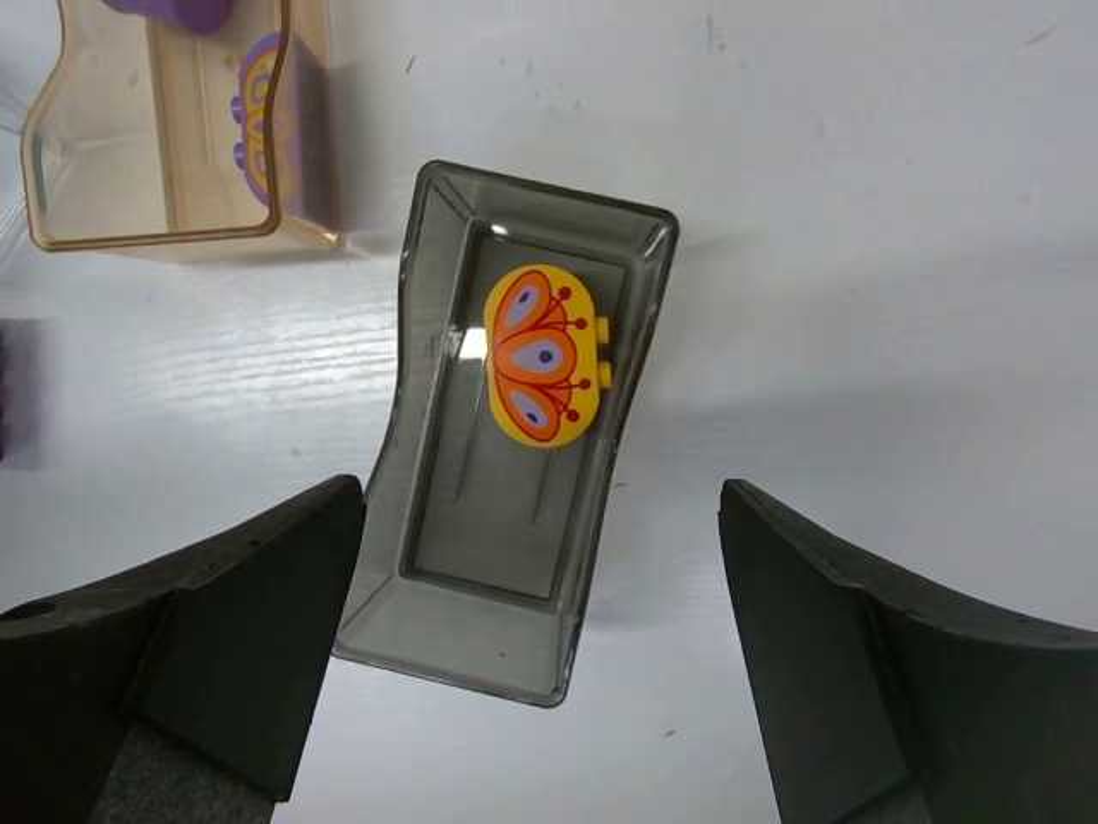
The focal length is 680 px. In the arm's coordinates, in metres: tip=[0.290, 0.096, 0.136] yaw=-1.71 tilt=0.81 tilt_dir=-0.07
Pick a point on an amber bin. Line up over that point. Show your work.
Amber bin: pixel (155, 129)
Where the gripper would land: (567, 447)
Gap right in the image ≈ -0.169 m
Gap up in the image ≈ 0.122 m
Image right, in the arm's axes = (cos(yaw), sin(yaw)) = (cos(-1.71), sin(-1.71)) = (-0.139, -0.990)
Image up, in the arm's axes = (-sin(yaw), cos(yaw)) = (0.990, -0.139)
Move = gap right × image right + gap up × image up = -0.169 × (-0.139, -0.990) + 0.122 × (0.990, -0.139) = (0.144, 0.150) m
Goal = tip + move = (0.290, 0.096) + (0.144, 0.150) = (0.434, 0.246) m
Distance to move = √(0.144² + 0.150²) = 0.208 m
Already lined up (within 0.02 m)? 0.208 ≥ 0.02, so no
